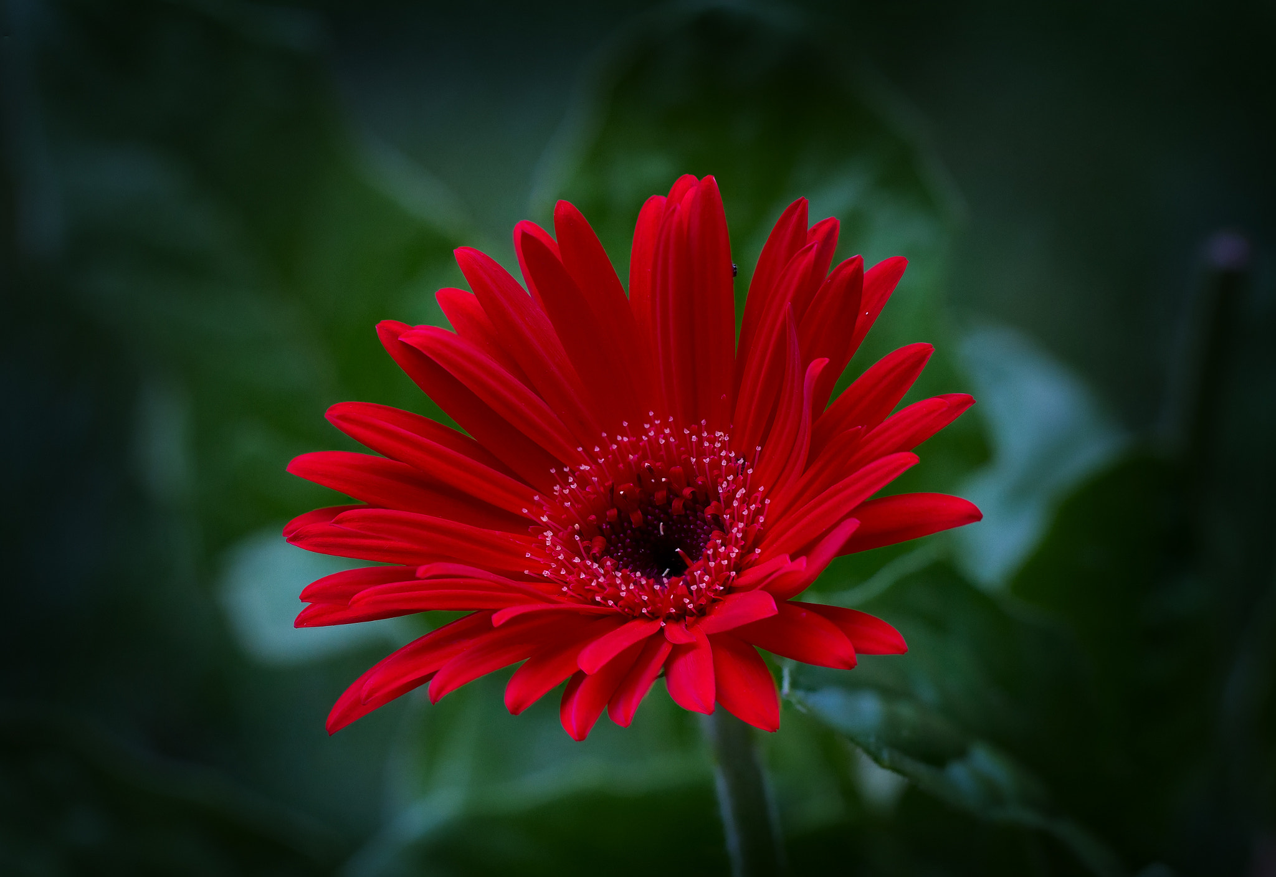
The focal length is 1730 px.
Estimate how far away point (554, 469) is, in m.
0.23
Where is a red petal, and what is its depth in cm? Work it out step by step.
Location: (713, 309)
Endpoints: (708, 176), (719, 428)
Apparent size = √((719 - 708)² + (428 - 176)²) = 252 px
Actual size ≈ 3.2 cm
Distance = focal length · actual size / apparent size = 1730 · 3.2 / 252 = 22.0 cm
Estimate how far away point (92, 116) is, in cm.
34.6
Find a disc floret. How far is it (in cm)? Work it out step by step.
Location: (653, 523)
Endpoints: (528, 571), (763, 487)
Apparent size = √((763 - 528)² + (571 - 487)²) = 250 px
Actual size ≈ 3.3 cm
Distance = focal length · actual size / apparent size = 1730 · 3.3 / 250 = 22.8 cm
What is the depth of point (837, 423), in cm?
20.6
